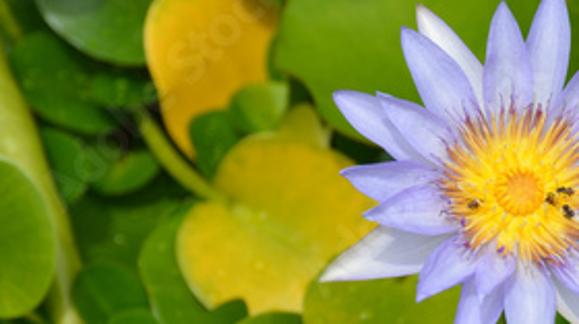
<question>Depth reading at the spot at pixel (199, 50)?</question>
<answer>About 22.0 inches.</answer>
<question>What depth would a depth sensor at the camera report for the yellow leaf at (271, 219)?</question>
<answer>About 20.8 inches.</answer>
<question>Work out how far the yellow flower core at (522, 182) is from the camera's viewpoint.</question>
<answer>About 16.4 inches.</answer>
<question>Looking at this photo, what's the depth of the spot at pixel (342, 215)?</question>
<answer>About 20.7 inches.</answer>
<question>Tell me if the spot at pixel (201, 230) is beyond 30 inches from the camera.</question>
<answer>No.</answer>
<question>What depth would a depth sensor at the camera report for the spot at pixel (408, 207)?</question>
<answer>About 15.3 inches.</answer>
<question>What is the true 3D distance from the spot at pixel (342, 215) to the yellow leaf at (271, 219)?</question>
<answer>About 1.0 inches.</answer>
